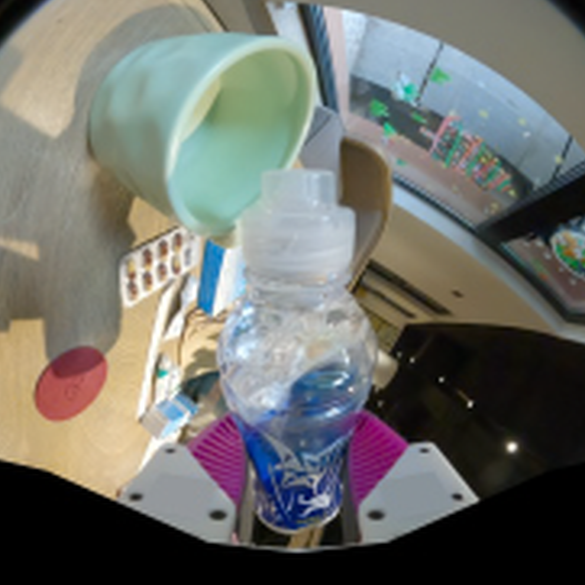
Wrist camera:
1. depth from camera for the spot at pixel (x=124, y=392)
approx. 0.275 m
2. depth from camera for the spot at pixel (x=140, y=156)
approx. 0.086 m
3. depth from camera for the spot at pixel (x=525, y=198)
approx. 0.808 m
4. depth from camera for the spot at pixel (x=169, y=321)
approx. 0.298 m
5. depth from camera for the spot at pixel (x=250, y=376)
approx. 0.090 m
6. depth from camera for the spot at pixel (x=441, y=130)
approx. 0.860 m
